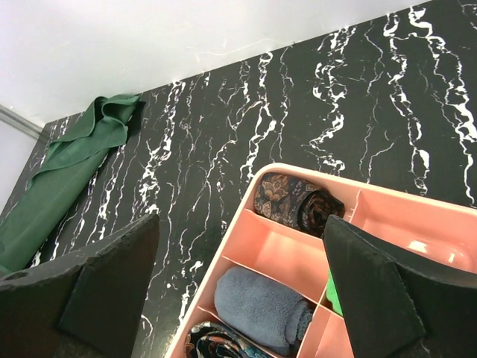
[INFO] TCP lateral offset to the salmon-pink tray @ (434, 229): right: 0.192 meters
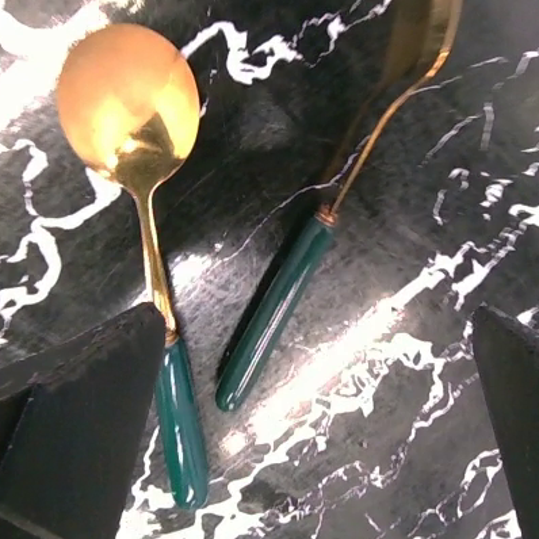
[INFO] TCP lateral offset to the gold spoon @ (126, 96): left: 0.059 meters
